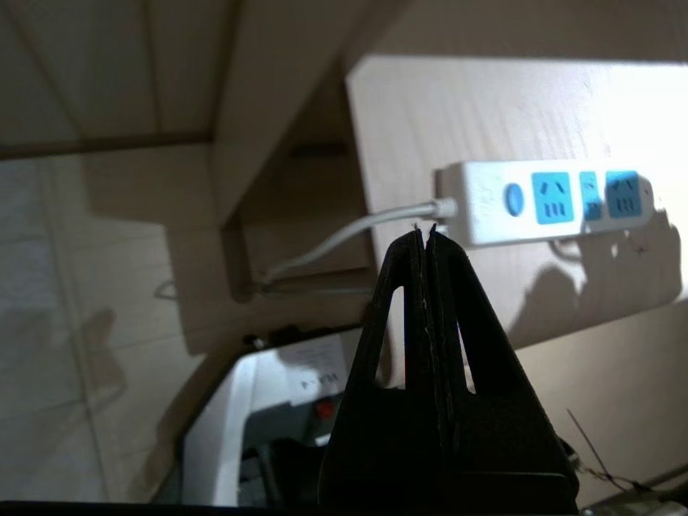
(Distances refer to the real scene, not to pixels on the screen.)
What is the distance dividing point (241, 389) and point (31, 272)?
18.91 inches

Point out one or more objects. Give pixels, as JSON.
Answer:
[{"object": "strip", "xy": [547, 201]}]

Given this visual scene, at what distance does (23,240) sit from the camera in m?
0.926

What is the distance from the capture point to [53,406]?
3.029ft

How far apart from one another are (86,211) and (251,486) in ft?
2.039

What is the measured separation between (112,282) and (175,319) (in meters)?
0.140

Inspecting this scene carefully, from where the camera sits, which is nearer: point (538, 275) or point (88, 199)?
point (538, 275)

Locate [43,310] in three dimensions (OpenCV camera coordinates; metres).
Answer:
(-0.566, 0.100, 0.921)

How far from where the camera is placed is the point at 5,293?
2.953 ft

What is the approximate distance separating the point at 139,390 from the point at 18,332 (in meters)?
0.239

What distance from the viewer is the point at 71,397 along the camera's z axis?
0.934 meters

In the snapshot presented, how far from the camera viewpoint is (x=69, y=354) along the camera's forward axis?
36.78 inches

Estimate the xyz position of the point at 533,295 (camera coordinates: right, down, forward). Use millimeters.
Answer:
(144, 28, 342)

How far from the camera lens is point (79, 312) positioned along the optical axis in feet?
3.091

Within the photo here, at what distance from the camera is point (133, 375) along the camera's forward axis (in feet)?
3.187

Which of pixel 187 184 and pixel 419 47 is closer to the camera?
pixel 419 47

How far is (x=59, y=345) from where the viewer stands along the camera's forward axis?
0.929m
